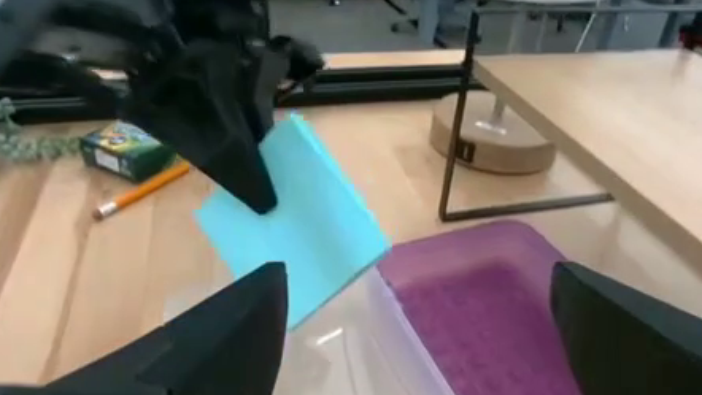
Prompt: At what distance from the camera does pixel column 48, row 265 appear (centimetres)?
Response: Depth: 37.9 centimetres.

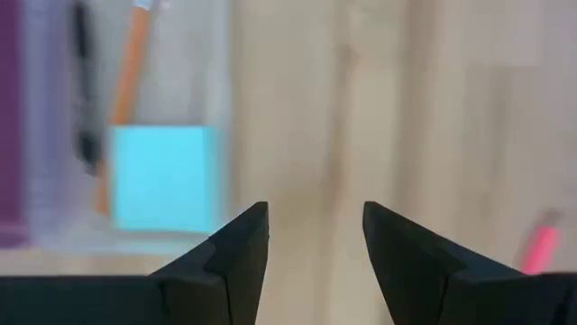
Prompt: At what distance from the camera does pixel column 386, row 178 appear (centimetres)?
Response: Depth: 21.4 centimetres.

